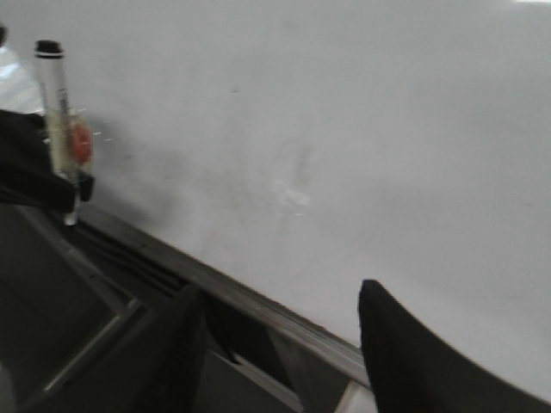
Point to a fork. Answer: not visible
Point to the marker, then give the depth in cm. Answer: (60, 129), 26.9cm
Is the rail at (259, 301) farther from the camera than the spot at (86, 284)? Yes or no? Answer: no
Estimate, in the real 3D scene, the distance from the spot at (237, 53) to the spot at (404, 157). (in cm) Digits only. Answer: 15.9
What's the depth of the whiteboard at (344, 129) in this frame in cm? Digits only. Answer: 28.3
